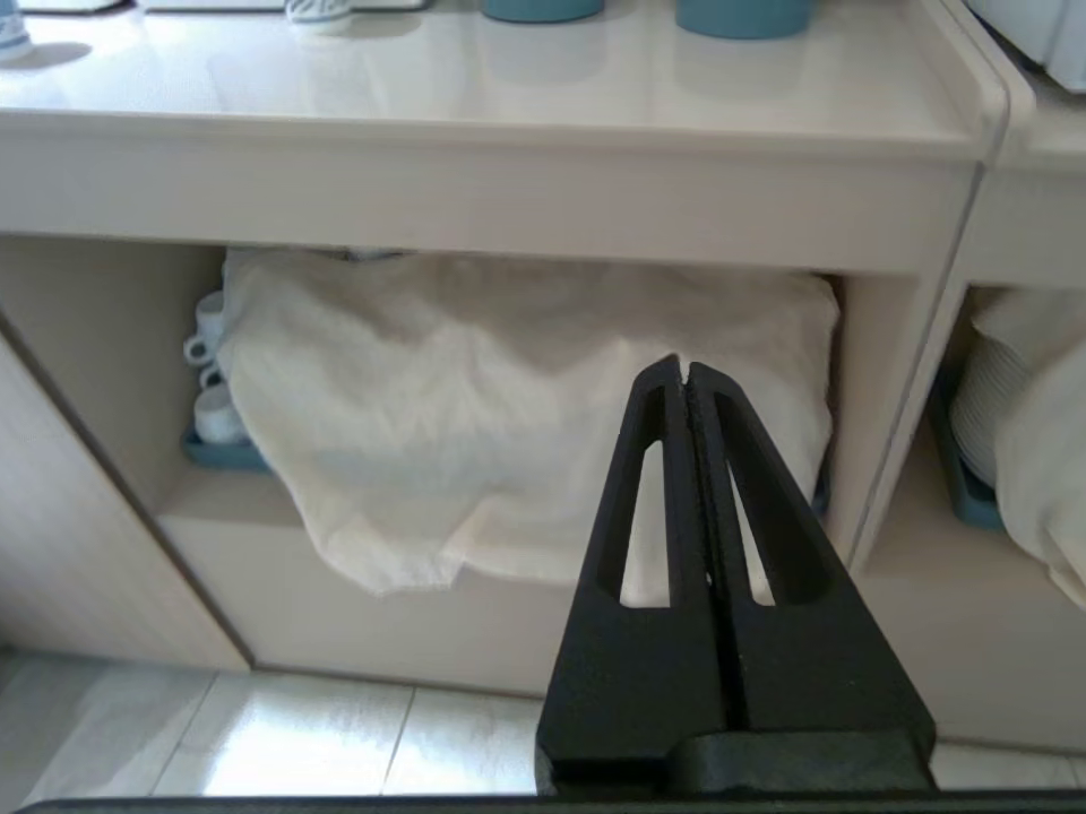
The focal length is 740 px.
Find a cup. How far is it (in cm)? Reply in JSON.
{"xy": [220, 427], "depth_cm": 90.9}
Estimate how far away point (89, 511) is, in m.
0.862
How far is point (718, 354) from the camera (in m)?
0.772
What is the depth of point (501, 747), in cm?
107.0
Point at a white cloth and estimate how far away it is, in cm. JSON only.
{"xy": [431, 371], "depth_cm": 82.1}
